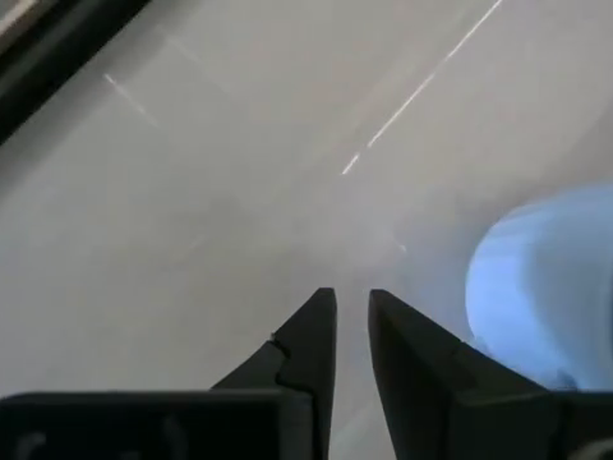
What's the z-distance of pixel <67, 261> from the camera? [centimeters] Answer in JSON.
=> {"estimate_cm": 18.1}
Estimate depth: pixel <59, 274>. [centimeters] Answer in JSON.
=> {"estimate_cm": 18.0}
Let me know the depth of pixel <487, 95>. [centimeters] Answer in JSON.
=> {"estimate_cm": 19.1}
